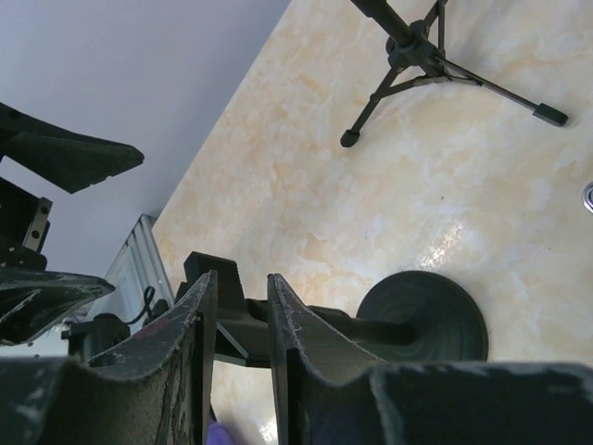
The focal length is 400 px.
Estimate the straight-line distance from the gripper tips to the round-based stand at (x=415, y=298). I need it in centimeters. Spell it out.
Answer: twenty-three centimetres
